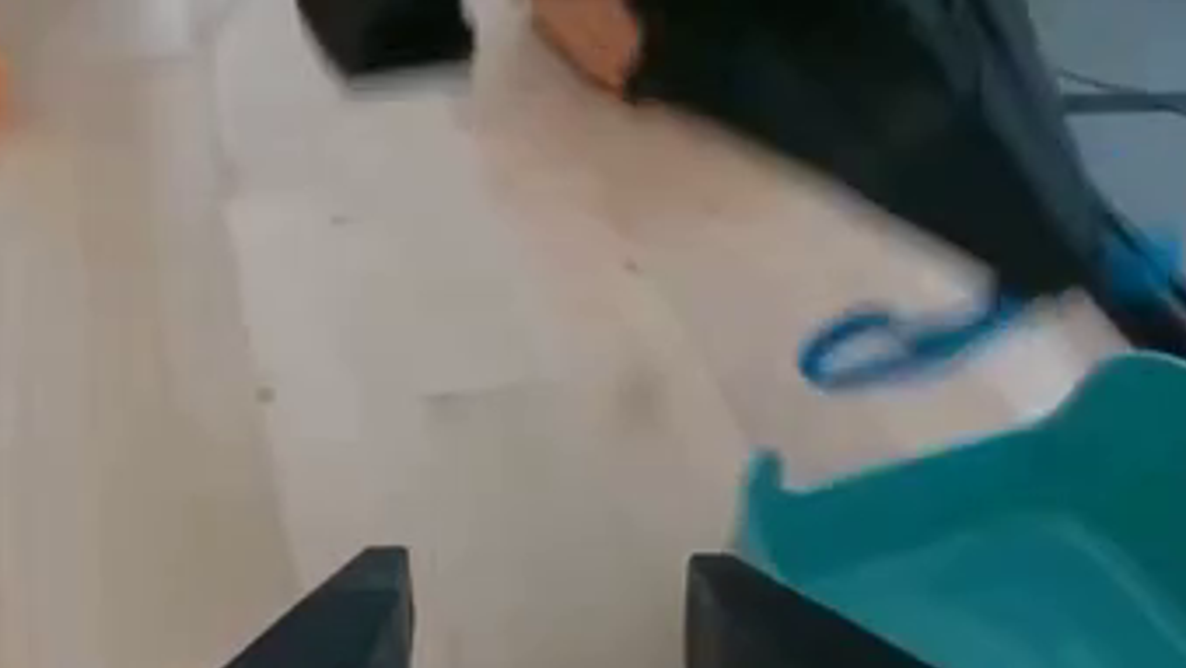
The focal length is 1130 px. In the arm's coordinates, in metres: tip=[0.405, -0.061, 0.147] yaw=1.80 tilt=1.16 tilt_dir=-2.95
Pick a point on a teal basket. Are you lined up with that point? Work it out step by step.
Teal basket: pixel (1142, 606)
Where the gripper would land, going straight down: below the image
Error right in the image ≈ 0.192 m
Error up in the image ≈ 0.114 m
Image right, in the arm's axes = (cos(yaw), sin(yaw)) = (cos(1.80), sin(1.80)) = (-0.227, 0.974)
Image up, in the arm's axes = (-sin(yaw), cos(yaw)) = (-0.974, -0.227)
Move = error right · image right + error up · image up = 0.192 · (-0.227, 0.974) + 0.114 · (-0.974, -0.227) = (-0.155, 0.161) m
New position = tip + move = (0.405, -0.061) + (-0.155, 0.161) = (0.250, 0.100) m
Length of the move = √((-0.155)² + 0.161²) = 0.223 m
Lined up (within 0.02 m)? 0.223 ≥ 0.02, so no
